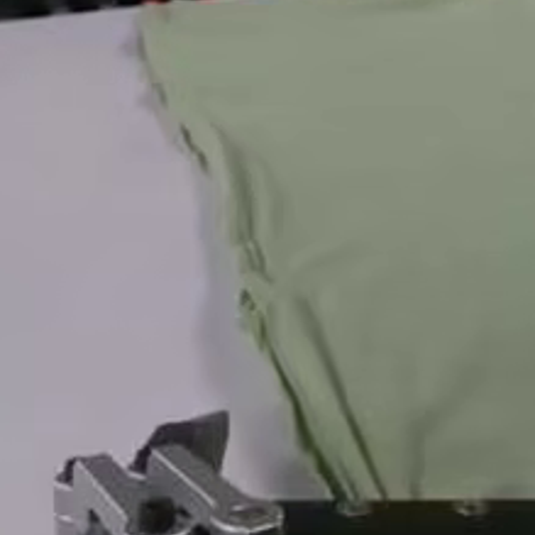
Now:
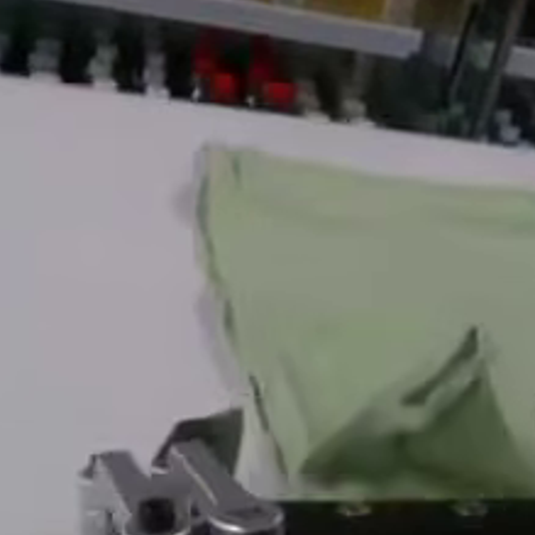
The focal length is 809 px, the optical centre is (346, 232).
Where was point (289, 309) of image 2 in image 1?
[208, 142]
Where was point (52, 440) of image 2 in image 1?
[18, 270]
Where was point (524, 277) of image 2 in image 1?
[423, 74]
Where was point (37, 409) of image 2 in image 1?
[4, 253]
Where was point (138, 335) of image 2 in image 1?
[80, 189]
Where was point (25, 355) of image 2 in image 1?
out of view
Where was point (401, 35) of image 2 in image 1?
out of view
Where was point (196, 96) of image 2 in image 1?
hidden
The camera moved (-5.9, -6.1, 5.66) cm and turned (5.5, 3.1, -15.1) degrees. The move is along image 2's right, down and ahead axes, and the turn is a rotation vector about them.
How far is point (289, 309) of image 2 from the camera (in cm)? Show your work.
Match in image 1: (208, 142)
Lens distortion: small
Corrected for the turn = (208, 142) rotated by (-5.5, -3.1, 15.1) degrees = (183, 180)
Shift in y = 180 - 309 = -129 px
Pixels from centre = 180 - 232 = -52 px
Depth = (focal length · move down - pixels from centre · move ahead) / shift = (809 · (-6.1) - (-52) · 5.66) / (-129) = (-4934.9 - (-294.32)) / (-129) = -4640.58 / (-129) = 36.0 cm
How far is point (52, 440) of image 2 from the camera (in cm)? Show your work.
Match in image 1: (18, 270)
Lens distortion: small
Corrected for the turn = (18, 270) rotated by (-5.5, -3.1, 15.1) degrees = (-44, 254)
Shift in y = 254 - 440 = -186 px
Pixels from centre = 254 - 232 = 22 px
Depth = (focal length · move down - pixels from centre · move ahead) / shift = (809 · (-6.1) - 22 · 5.66) / (-186) = (-4934.9 - 124.52) / (-186) = -5059.42 / (-186) = 27.2 cm
